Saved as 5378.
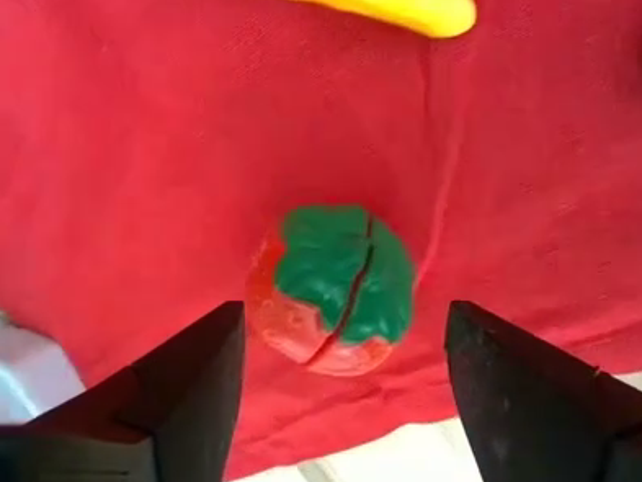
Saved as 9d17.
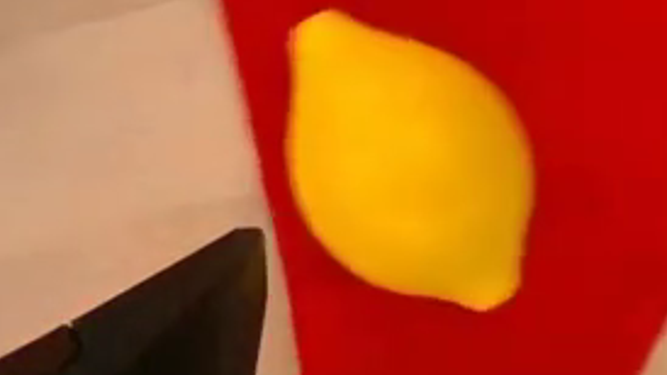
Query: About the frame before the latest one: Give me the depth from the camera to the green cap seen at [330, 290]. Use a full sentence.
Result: The distance from the camera to the green cap seen at [330, 290] is 0.117 meters.
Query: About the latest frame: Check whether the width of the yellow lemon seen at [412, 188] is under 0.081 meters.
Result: yes
